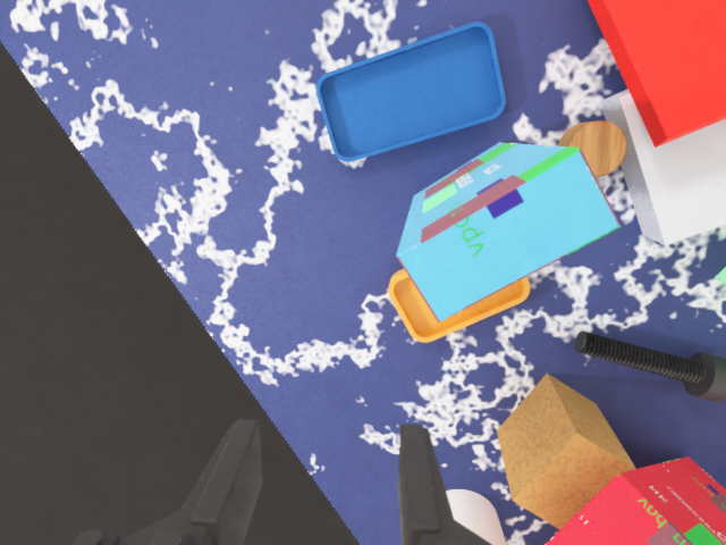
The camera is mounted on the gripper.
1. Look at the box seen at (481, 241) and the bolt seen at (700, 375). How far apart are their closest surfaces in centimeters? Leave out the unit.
11.2
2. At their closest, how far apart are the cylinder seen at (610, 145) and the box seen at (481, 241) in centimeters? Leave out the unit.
2.6
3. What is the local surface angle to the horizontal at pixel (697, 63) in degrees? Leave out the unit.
18
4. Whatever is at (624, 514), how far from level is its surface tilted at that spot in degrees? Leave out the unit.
48
